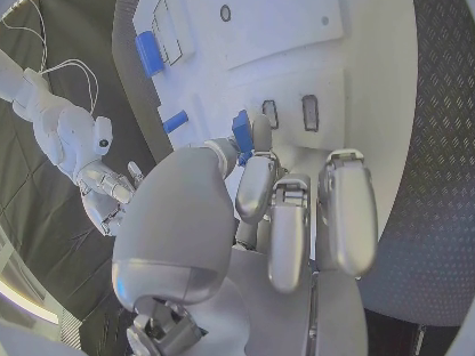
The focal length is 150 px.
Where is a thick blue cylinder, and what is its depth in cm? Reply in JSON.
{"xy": [147, 55], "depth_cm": 20.7}
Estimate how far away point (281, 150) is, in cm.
15.6
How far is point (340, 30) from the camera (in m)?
0.066
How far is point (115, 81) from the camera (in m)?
0.789
